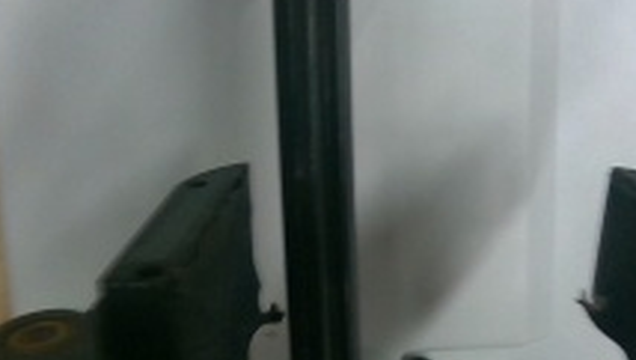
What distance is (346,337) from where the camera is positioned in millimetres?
97

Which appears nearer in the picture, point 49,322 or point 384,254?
point 49,322

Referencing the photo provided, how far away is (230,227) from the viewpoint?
94 millimetres

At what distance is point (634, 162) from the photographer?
136mm

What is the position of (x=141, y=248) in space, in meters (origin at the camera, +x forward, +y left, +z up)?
(0.081, 0.022, -0.008)

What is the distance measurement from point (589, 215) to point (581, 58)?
3.4 centimetres

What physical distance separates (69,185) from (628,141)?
116 millimetres

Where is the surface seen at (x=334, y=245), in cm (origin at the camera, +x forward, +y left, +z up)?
(9.4, -0.3, -1.0)

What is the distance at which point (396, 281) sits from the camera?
0.463 feet

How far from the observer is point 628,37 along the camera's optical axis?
132 millimetres

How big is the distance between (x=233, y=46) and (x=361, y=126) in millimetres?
31

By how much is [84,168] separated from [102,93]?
0.059 feet

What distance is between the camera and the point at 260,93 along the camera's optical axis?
0.126 m

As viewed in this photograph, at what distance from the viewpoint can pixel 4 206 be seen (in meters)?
0.144

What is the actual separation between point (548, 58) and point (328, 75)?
0.209 feet

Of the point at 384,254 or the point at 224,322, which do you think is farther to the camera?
the point at 384,254

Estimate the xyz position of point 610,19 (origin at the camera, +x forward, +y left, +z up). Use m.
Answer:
(0.132, -0.062, 0.034)

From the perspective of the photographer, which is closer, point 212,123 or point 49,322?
point 49,322

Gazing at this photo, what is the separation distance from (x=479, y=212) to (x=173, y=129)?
6.6 centimetres

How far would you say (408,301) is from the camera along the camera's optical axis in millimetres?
142

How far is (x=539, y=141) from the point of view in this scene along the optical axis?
13.6cm
